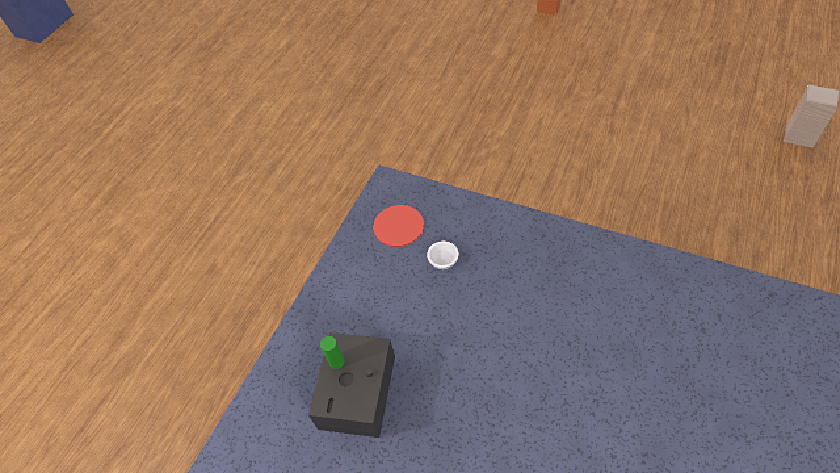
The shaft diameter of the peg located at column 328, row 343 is 2.5 cm.
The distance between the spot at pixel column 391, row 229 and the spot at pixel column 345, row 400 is 38.9 cm.
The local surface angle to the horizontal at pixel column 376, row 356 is 0 deg.
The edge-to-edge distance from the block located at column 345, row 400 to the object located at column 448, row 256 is 18.9 cm.
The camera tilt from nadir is 36 deg.
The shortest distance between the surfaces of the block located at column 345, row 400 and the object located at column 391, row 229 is 23.1 cm.
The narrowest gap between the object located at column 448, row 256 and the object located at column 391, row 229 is 4.5 cm.
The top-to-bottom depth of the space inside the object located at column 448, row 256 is 1.6 cm.
